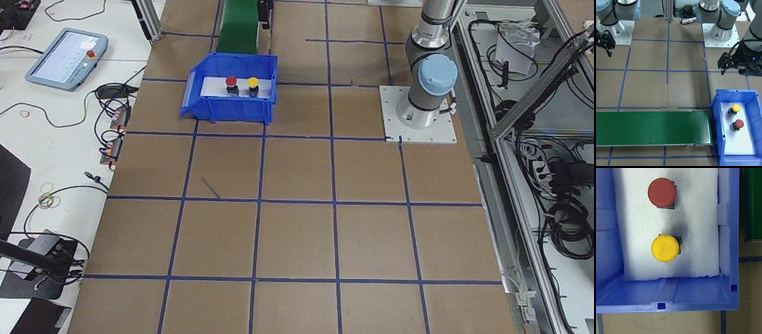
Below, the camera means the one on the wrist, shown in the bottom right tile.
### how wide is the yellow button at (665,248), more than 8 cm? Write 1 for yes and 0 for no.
0

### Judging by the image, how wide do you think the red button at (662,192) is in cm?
4 cm

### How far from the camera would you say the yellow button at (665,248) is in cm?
34 cm

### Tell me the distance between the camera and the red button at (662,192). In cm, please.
32 cm

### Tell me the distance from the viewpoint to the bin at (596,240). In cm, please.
34 cm

